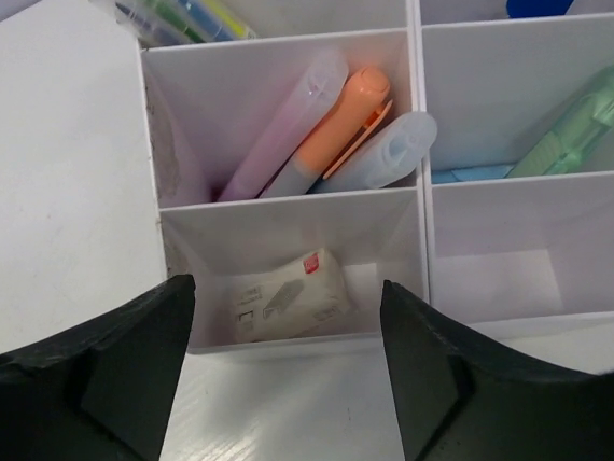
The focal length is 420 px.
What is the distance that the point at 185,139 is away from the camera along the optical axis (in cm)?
18.5

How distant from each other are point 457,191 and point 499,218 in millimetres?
41

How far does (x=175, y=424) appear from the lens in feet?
0.670

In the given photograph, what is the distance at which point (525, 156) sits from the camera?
0.201 m

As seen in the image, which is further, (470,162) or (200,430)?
(470,162)

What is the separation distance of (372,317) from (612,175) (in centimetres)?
12.2

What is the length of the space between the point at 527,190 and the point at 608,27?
62 mm

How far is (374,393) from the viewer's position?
209 mm

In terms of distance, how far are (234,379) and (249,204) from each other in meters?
0.109

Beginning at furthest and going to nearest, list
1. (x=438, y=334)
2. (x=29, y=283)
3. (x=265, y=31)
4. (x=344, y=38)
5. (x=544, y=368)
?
(x=29, y=283)
(x=265, y=31)
(x=344, y=38)
(x=438, y=334)
(x=544, y=368)

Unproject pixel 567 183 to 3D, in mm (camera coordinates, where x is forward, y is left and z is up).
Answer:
(154, -94, 17)

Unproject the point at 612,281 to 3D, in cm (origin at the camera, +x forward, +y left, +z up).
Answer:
(18.6, -13.5, -2.3)

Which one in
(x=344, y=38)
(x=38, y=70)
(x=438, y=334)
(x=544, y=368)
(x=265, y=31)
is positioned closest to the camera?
(x=544, y=368)

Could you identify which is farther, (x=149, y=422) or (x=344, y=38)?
(x=344, y=38)

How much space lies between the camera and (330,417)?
0.205 meters

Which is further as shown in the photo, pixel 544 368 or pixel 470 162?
pixel 470 162

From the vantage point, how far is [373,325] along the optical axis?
0.220 metres

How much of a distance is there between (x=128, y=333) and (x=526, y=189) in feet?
0.461

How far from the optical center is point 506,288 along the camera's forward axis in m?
0.226

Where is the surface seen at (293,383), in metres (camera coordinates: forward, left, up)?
(0.211, 0.007, -0.078)

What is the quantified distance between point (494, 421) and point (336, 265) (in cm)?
15.6

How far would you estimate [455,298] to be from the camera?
0.224 meters

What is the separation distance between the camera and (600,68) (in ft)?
0.557
